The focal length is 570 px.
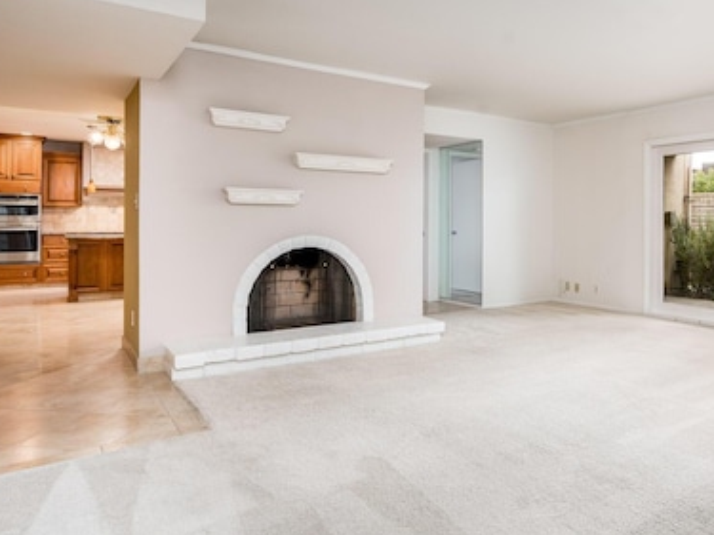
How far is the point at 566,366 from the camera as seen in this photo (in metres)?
4.24

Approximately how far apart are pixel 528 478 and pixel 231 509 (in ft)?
3.97

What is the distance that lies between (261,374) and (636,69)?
13.6 ft

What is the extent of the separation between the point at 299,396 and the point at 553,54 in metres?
3.37

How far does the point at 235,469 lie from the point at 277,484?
0.88ft

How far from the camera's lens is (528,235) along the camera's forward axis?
24.6 feet

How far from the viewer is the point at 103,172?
34.5 ft

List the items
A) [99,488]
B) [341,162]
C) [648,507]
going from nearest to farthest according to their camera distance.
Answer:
[648,507] → [99,488] → [341,162]

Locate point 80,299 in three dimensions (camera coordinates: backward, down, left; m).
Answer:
(-8.55, 0.45, 3.77)

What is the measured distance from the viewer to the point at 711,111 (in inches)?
226

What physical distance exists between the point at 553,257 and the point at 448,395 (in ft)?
15.7

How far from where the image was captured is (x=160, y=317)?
4.58 m

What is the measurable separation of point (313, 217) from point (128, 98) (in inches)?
69.5

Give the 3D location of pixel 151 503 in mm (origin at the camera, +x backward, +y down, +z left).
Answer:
(-2345, 914, 780)

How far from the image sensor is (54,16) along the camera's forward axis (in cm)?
323

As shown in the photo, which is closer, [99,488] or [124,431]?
[99,488]

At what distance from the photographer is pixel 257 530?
6.87 feet

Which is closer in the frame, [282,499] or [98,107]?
[282,499]

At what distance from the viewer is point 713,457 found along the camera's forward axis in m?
2.50

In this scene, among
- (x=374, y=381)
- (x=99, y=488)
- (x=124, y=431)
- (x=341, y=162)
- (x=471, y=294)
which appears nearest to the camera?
(x=99, y=488)

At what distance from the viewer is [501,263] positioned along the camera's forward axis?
730cm

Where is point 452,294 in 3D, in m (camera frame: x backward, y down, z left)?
(-8.50, 0.40, -1.46)

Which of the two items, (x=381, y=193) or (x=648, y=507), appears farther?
(x=381, y=193)
